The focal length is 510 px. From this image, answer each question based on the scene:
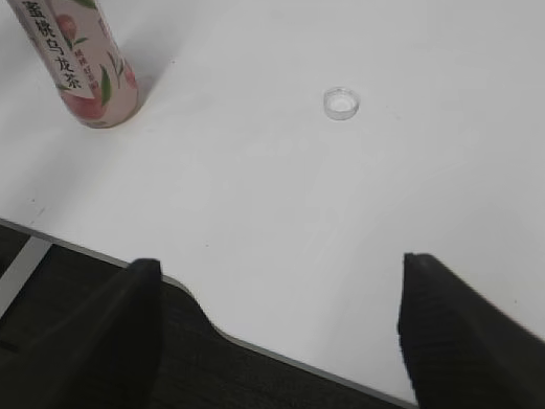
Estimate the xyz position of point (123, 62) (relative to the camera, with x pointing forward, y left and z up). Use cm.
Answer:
(43.3, 12.4, 12.0)

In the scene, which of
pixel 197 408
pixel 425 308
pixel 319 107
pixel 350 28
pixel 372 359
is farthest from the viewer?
pixel 197 408

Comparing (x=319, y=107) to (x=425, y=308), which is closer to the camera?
(x=425, y=308)

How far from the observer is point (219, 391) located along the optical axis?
3.826 ft

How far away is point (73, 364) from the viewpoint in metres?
0.08

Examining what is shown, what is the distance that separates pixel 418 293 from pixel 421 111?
357 mm

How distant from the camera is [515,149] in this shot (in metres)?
0.41

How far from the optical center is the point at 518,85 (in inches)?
17.31

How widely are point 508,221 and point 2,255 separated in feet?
4.45

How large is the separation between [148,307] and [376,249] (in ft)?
0.92

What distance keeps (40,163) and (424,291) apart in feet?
1.35

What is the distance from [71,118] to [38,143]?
0.117ft

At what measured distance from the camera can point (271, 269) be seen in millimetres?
370

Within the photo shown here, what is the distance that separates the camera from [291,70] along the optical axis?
474mm

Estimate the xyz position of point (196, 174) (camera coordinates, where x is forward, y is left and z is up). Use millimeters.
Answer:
(421, 62, 25)

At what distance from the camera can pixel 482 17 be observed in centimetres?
48.8

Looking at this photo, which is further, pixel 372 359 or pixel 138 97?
pixel 138 97

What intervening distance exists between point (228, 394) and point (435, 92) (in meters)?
0.92

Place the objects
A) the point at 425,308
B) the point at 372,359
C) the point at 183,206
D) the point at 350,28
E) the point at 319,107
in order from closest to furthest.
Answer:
the point at 425,308
the point at 372,359
the point at 183,206
the point at 319,107
the point at 350,28

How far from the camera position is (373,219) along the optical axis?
0.38m

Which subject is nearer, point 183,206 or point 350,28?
point 183,206

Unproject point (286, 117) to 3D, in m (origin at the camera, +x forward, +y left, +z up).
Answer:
(0.445, -0.012, 0.076)

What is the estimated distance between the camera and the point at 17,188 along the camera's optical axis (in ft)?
1.41
